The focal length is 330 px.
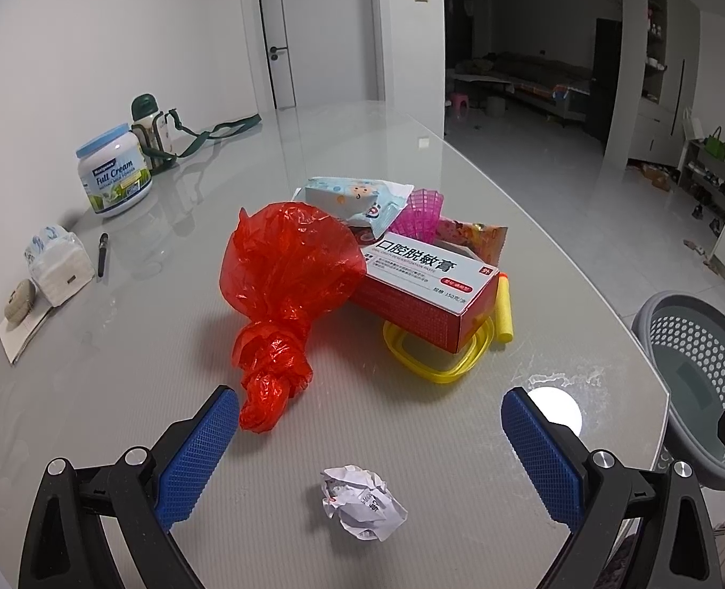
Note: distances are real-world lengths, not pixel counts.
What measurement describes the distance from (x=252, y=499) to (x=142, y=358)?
17.3 centimetres

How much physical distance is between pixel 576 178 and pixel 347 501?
286.4 cm

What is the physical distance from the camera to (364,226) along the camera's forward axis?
0.788ft

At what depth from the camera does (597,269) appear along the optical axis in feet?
4.450

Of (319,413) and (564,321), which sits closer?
(319,413)

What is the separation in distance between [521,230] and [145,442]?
0.424 metres

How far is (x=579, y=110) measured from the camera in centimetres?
311.6

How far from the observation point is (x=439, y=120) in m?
2.103

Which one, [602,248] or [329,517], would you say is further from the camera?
[602,248]

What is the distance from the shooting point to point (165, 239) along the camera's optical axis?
39.8cm

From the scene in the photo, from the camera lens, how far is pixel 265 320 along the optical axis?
0.673 ft

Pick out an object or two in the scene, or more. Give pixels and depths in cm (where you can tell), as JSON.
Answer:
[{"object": "red plastic bag", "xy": [286, 292], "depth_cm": 20.1}, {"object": "tissue pack", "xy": [60, 263]}, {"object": "milk powder tin", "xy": [114, 170], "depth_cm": 44.5}, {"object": "pink mesh cup", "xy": [425, 210]}, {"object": "crumpled white paper ball", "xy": [363, 501], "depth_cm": 14.3}, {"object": "pen", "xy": [103, 252], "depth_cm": 38.4}]

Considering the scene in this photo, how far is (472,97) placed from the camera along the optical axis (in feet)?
12.960

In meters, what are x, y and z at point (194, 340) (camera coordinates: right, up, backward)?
(-0.150, -0.040, -0.262)

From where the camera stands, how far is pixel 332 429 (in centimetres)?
19.7

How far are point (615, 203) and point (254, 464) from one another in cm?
269.6

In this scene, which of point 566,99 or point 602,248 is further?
point 566,99

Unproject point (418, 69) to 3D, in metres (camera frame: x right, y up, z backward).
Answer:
(0.366, 1.532, -1.816)
